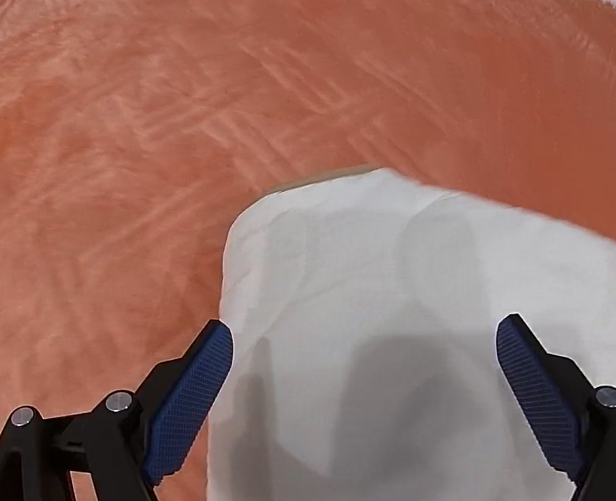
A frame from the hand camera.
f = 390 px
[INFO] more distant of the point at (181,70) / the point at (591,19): the point at (591,19)
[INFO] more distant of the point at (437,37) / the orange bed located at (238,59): the point at (437,37)
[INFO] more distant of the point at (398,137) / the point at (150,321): the point at (398,137)
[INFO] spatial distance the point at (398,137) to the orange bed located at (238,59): 0.179 meters
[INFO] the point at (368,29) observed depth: 0.401 meters
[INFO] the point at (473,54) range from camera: 0.411 meters
